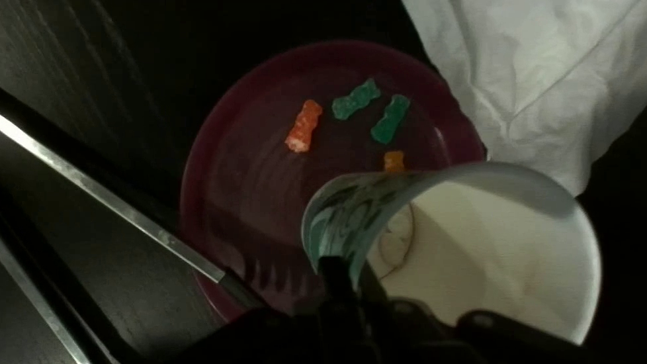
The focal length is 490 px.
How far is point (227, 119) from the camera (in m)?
0.270
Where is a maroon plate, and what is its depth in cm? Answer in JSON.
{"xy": [251, 182], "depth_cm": 28.6}
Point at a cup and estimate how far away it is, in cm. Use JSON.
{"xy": [501, 257], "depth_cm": 20.2}
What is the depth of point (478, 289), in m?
0.216
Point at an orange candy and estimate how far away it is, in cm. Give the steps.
Position in the image: (298, 139)
Endpoints: (293, 151), (318, 103)
Size in pixels = sqrt((318 - 293)^2 + (151 - 103)^2) = 54 px
Real size: about 3.0 cm
Distance = focal length * real size / size in pixels = 490 * 3.0 / 54 = 27.2 cm
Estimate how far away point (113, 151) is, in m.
0.271
